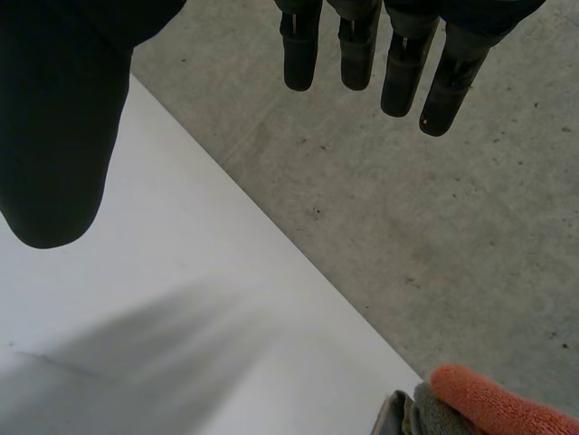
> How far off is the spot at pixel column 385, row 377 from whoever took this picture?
About 19.8 inches.
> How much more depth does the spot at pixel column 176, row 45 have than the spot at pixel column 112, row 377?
Around 20.9 inches deeper.
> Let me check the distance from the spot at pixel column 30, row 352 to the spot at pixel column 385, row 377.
Close to 17.7 inches.
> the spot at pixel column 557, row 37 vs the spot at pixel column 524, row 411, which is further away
The more distant is the spot at pixel column 557, row 37.
